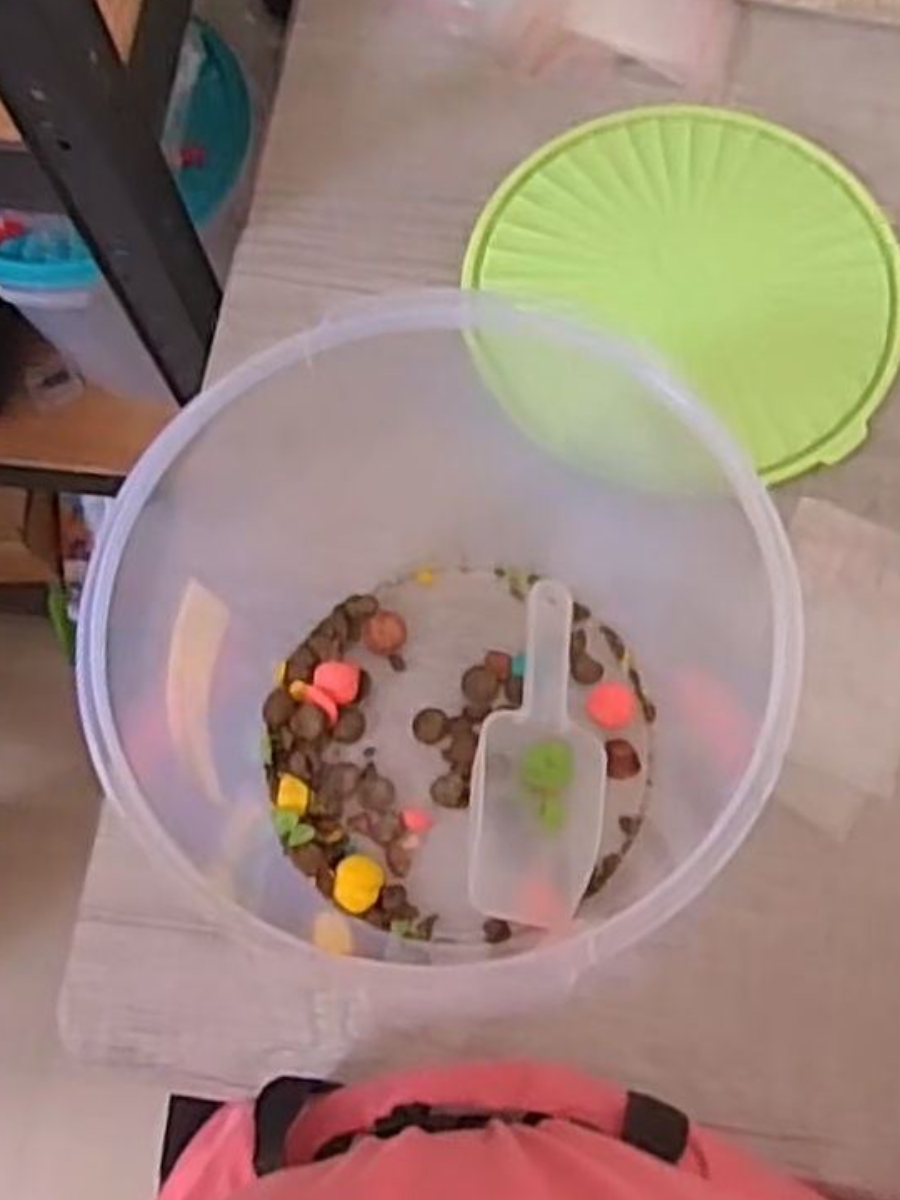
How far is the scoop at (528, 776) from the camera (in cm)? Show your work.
Edge pixels: (552, 580), (526, 930)
Real size ≈ 14.6 cm
Apparent size = √((552 - 526)² + (930 - 580)²) = 351 px
Focal length ≈ 1190 px
Depth = focal length · real size / apparent size = 1190 · 14.6 / 351 = 49.5 cm
